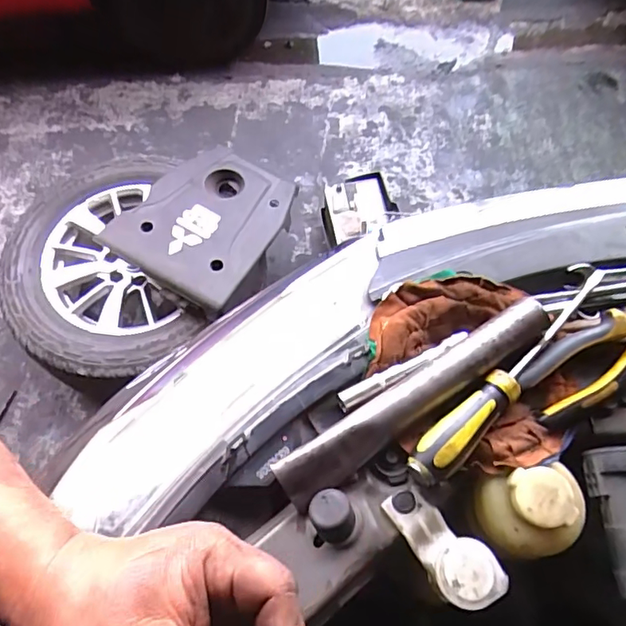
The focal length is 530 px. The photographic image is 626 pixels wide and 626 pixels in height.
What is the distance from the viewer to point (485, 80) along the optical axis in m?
2.008

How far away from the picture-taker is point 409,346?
17.20 inches

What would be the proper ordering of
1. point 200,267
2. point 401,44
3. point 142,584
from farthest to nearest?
point 401,44
point 200,267
point 142,584

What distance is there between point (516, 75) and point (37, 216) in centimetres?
177.6

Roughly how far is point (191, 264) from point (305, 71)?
1097 mm

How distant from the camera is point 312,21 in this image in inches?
93.95

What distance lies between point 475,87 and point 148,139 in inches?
50.02

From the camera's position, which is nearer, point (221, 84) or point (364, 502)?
point (364, 502)

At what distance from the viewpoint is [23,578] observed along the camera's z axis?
231mm

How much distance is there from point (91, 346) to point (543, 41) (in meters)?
2.285

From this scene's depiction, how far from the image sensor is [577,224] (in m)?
0.515

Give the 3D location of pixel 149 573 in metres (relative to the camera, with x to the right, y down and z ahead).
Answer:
(-0.070, 0.111, 0.225)

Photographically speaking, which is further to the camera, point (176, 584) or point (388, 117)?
point (388, 117)

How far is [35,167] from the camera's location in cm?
196.3

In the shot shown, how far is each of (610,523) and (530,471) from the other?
2.85 inches

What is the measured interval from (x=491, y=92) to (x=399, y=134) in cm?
40.7

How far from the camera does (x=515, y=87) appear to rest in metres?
2.020

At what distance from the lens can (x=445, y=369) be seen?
15.99 inches

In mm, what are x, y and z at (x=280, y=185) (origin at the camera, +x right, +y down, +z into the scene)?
(-91, -359, 1499)

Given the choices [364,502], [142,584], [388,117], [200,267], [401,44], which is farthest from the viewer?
[401,44]

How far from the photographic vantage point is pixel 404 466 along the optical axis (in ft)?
1.311

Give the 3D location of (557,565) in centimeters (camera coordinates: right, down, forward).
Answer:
(22.4, 23.3, 48.8)

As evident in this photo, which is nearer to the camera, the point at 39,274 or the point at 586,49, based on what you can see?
the point at 39,274
